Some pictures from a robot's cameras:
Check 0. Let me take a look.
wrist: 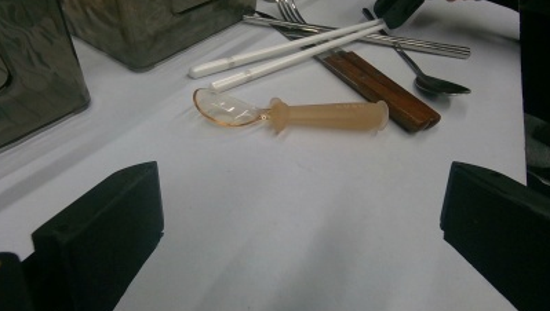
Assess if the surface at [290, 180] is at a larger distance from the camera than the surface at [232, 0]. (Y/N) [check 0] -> N
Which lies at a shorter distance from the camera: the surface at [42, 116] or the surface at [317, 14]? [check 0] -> surface at [42, 116]
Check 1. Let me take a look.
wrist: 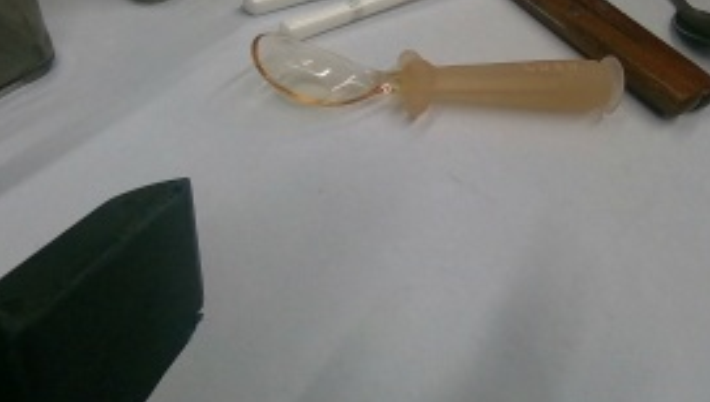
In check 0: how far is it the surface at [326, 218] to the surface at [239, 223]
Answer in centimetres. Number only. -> 4.6
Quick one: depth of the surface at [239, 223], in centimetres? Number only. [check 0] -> 14.8
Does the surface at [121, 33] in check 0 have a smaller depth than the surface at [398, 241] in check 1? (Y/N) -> N
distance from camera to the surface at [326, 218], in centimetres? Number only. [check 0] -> 15.8
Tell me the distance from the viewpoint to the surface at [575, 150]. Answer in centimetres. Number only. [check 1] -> 18.8
